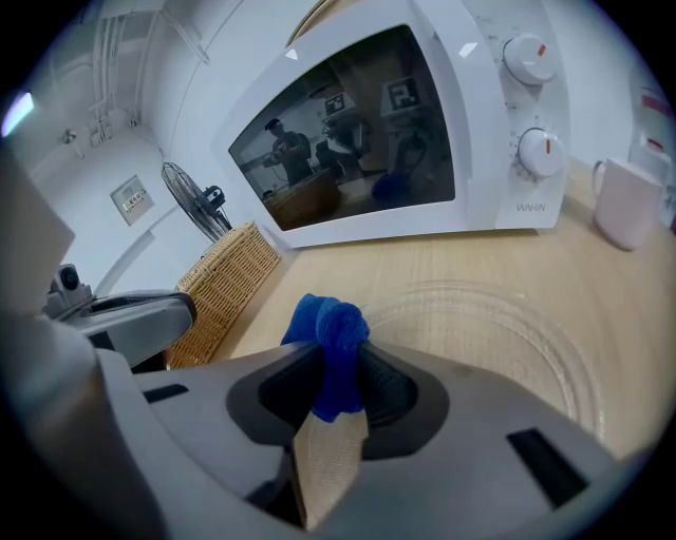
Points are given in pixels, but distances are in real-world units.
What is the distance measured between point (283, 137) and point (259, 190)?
103 mm

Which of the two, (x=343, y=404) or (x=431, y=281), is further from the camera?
(x=431, y=281)

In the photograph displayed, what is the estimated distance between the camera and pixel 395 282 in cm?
16.6

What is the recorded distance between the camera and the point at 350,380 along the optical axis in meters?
0.10

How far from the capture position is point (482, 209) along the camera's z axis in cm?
12.5

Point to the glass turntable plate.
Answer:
(507,323)

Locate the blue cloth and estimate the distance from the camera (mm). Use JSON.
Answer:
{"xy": [329, 335], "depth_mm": 103}

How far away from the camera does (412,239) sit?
20.3 cm

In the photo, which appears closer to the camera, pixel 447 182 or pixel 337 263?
pixel 447 182

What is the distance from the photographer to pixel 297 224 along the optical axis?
0.26 metres

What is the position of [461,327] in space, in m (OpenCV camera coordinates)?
(0.095, 0.049, 0.104)

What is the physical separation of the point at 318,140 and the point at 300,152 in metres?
0.03

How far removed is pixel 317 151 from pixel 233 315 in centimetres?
27.9

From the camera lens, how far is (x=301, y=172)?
7.24 inches

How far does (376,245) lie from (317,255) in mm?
106

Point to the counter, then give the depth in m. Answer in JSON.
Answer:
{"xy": [423, 263], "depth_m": 0.168}

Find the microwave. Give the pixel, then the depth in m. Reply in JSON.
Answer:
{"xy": [423, 128], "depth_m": 0.104}

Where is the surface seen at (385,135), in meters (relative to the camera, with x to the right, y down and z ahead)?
(0.041, -0.120, 0.122)

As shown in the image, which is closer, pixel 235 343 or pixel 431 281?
pixel 431 281

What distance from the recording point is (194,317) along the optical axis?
3.27 inches

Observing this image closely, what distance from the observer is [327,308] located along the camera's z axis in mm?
110
